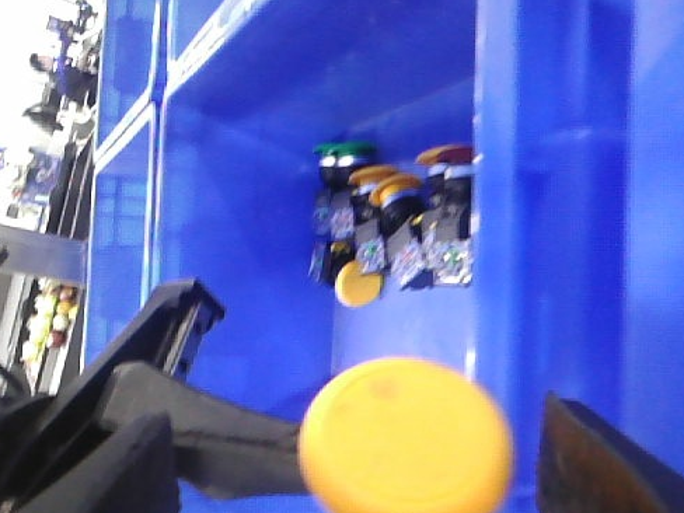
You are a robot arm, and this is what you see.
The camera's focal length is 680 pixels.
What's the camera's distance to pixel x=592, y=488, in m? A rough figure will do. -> around 0.09 metres
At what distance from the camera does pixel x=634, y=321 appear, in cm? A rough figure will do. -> around 13 centimetres
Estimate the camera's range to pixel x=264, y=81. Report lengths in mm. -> around 474 millimetres
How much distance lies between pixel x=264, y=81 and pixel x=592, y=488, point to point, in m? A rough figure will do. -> around 0.42 metres
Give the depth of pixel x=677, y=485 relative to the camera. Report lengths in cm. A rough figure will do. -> around 8 centimetres
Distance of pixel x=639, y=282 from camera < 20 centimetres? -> yes
